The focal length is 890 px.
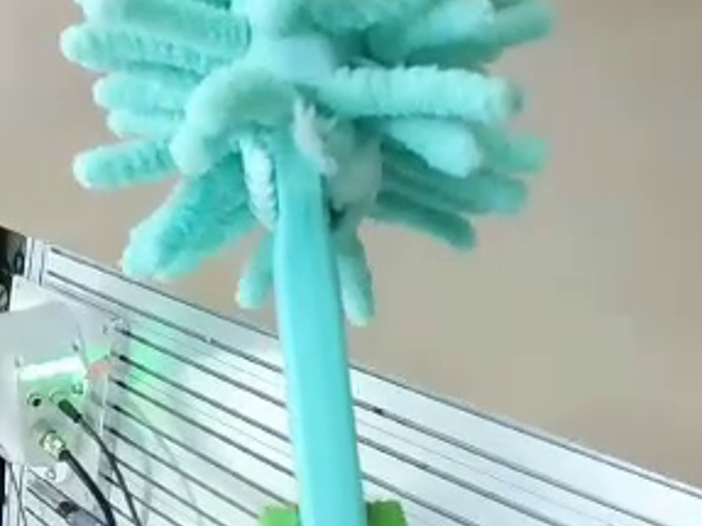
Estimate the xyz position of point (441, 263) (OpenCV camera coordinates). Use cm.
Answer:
(5.9, 0.0, 57.9)

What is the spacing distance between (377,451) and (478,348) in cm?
16.3

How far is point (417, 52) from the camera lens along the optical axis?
138mm

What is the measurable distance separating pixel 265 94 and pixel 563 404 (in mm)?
413

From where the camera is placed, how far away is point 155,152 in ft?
0.484

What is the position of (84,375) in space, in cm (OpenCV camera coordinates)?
(-28.9, 12.1, 93.4)

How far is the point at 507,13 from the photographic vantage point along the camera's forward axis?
13.8 cm

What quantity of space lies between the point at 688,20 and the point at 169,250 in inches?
15.57

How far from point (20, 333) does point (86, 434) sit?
0.138 metres

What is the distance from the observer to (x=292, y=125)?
0.133m

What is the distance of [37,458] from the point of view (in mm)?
969

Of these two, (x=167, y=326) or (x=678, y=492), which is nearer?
(x=678, y=492)

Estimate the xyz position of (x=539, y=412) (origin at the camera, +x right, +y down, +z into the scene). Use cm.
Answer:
(11.2, 8.7, 51.6)

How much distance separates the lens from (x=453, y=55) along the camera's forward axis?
0.139m

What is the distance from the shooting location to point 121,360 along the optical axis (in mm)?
931

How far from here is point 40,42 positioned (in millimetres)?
860

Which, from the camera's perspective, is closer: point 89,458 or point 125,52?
point 125,52

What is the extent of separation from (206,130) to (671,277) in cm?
38.4

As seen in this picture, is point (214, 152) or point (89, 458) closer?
point (214, 152)

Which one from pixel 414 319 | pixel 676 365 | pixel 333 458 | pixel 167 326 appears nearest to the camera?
pixel 333 458

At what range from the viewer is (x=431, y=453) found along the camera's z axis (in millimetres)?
649

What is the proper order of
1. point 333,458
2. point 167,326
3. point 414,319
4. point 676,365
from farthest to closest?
point 167,326, point 414,319, point 676,365, point 333,458
